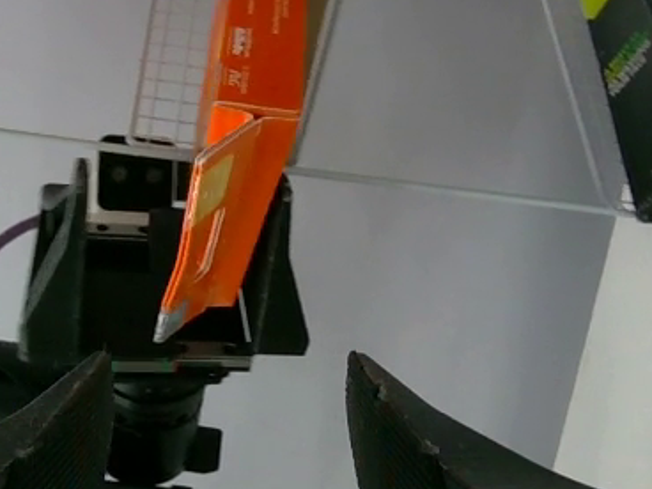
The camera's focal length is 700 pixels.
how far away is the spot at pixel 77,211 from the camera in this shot Approximately 221 millimetres
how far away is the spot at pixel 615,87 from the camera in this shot Approximately 390 millimetres
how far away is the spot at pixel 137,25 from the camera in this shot Approximately 468 millimetres
